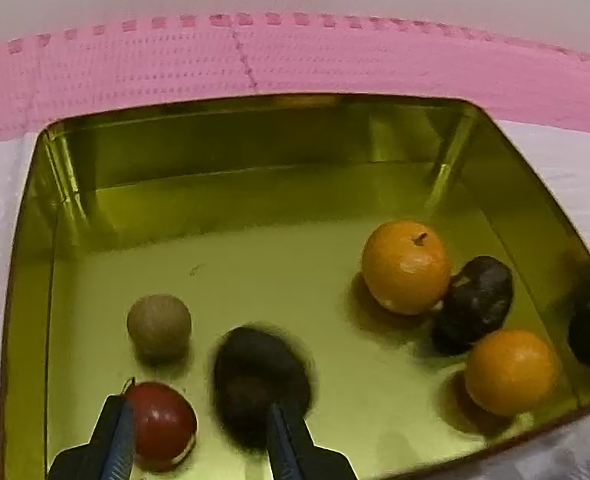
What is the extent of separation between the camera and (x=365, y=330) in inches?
7.93

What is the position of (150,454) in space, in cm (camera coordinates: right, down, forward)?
(-4.6, 7.0, 13.7)

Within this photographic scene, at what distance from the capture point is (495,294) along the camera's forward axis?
0.183m

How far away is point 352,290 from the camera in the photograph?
21.5 cm

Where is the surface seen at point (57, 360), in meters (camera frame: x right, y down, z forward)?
(-0.096, 0.048, 0.168)

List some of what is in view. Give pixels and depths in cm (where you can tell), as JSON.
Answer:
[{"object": "tray", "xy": [28, 306], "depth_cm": 14.8}, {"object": "dark fruit", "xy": [260, 396]}]

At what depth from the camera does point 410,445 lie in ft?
0.556

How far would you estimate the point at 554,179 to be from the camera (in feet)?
0.994

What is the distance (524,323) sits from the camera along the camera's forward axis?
0.216 metres

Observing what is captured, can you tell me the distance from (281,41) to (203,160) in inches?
7.20

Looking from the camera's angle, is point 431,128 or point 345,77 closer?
point 431,128

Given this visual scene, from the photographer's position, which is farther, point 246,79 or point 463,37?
point 463,37

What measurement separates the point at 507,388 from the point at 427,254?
0.209ft

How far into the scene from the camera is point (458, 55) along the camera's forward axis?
40.2 centimetres

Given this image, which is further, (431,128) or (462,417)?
(431,128)

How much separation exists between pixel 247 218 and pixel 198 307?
2.28 inches

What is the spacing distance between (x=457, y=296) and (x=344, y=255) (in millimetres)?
62

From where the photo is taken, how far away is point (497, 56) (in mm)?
421
